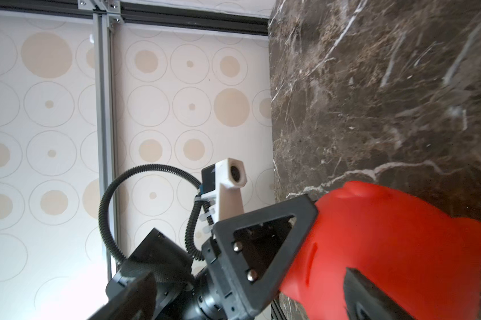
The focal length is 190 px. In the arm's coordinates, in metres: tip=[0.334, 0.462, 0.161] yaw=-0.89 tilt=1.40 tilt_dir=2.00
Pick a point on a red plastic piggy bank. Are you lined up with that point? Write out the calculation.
Red plastic piggy bank: at (423, 253)
Going straight down, the gripper lands at: (348, 266)
Error right in the image ≈ 0.010 m
Error up in the image ≈ 0.011 m
Image right, in the arm's axes = (cos(yaw), sin(yaw)) = (cos(-0.89), sin(-0.89)) = (0.629, -0.777)
Image up, in the arm's axes = (-sin(yaw), cos(yaw)) = (0.777, 0.629)
Move = error right × image right + error up × image up = 0.010 × (0.629, -0.777) + 0.011 × (0.777, 0.629) = (0.015, -0.001) m
New position = tip + move = (0.334, 0.462) + (0.015, -0.001) = (0.349, 0.461) m
Distance to move = √(0.015² + (-0.001)²) = 0.015 m
Lined up (within 0.02 m)? 0.015 < 0.02, so yes
